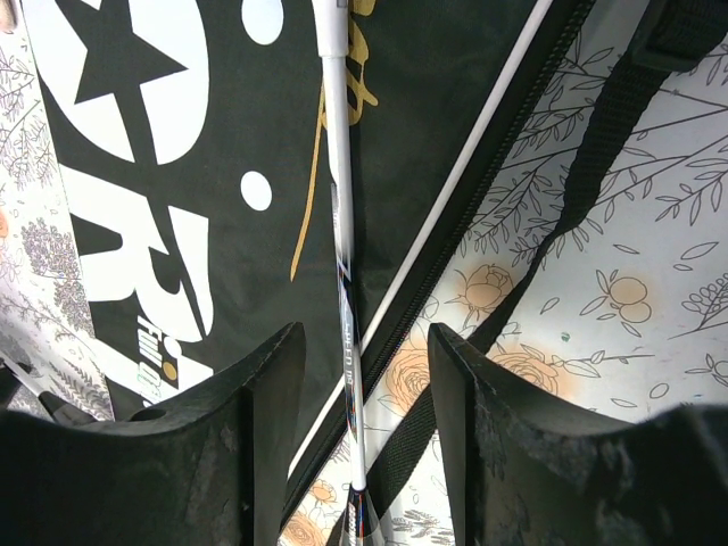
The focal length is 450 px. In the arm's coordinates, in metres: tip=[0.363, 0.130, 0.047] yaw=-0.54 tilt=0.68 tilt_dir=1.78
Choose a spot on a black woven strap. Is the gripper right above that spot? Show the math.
Black woven strap: at (678, 31)
Going straight down, the gripper lands at: (389, 312)
Gap right in the picture ≈ 0.071 m
Gap up in the picture ≈ 0.087 m
Picture right, in the arm's axes = (cos(yaw), sin(yaw)) = (cos(-0.54), sin(-0.54)) = (0.858, -0.514)
Picture up, in the arm's axes = (-sin(yaw), cos(yaw)) = (0.514, 0.858)
Move = gap right · picture right + gap up · picture up = 0.071 · (0.858, -0.514) + 0.087 · (0.514, 0.858) = (0.106, 0.038) m
Goal = tip + move = (0.363, 0.130) + (0.106, 0.038) = (0.469, 0.168) m
Length of the move = √(0.106² + 0.038²) = 0.113 m
Lined up (within 0.02 m)? 0.113 ≥ 0.02, so no
